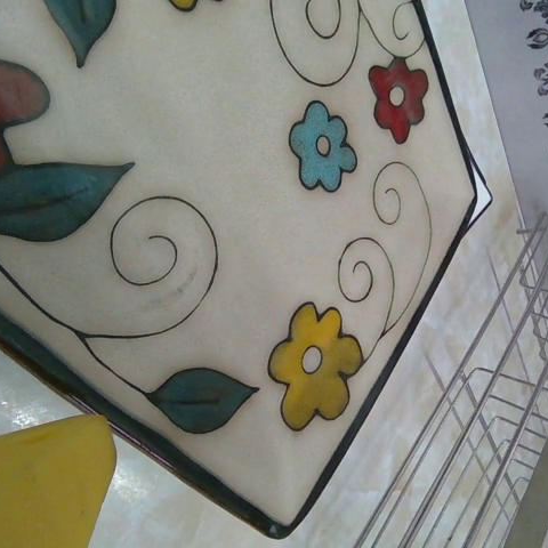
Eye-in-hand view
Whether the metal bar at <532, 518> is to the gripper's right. yes
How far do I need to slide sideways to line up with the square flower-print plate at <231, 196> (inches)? Approximately 1.4 in to the left.
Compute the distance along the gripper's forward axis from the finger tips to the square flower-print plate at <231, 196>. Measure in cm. 7.7 cm more.
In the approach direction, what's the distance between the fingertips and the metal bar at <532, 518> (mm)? Still 57 mm.
